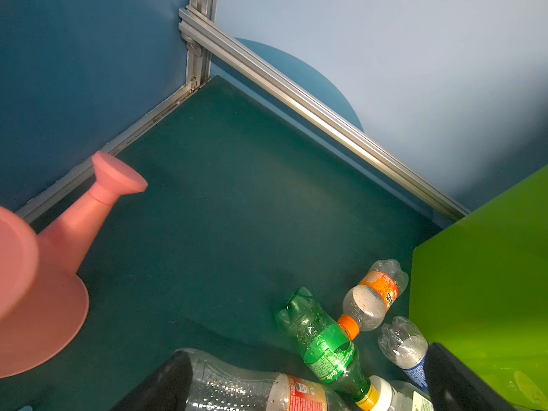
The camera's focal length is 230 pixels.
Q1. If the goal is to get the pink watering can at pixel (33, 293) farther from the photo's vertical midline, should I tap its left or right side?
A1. Right.

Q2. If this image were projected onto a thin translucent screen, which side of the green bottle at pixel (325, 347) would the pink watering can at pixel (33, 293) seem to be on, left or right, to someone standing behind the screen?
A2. Right.

